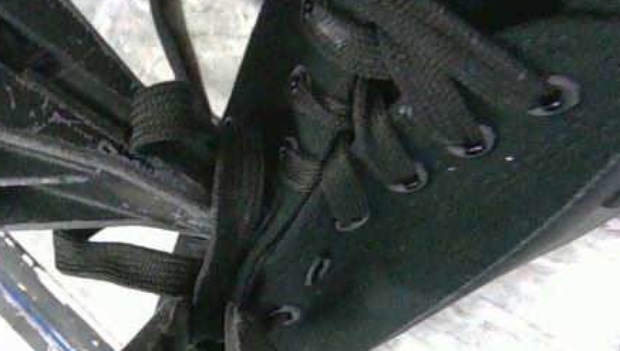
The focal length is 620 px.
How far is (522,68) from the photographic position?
103mm

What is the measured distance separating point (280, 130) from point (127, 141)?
0.033 meters

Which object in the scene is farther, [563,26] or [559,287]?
[559,287]

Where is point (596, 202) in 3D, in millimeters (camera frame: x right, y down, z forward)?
(52, 5, 121)

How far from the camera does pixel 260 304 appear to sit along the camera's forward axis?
0.144 meters

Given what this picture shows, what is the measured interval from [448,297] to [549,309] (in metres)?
0.041

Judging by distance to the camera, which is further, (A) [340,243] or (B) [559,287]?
(B) [559,287]

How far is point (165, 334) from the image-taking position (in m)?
0.116

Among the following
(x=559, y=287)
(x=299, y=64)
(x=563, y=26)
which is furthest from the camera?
(x=559, y=287)

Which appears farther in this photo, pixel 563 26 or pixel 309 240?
pixel 309 240

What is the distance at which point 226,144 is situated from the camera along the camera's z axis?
0.136 m

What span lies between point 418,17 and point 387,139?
24mm

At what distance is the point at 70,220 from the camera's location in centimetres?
15.0

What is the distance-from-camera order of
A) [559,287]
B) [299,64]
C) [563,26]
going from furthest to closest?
[559,287] → [299,64] → [563,26]

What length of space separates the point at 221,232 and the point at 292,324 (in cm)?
3.4

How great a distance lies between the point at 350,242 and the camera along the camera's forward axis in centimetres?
14.1

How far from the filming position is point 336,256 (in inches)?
5.59

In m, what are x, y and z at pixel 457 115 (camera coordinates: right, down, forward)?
(0.025, -0.010, 0.114)

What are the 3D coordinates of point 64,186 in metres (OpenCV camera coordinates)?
(-0.062, 0.003, 0.149)

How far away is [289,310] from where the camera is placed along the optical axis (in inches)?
5.83

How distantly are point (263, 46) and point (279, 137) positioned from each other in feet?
0.066

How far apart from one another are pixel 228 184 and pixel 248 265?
0.020 meters

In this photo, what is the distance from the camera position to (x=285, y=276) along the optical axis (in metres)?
0.140
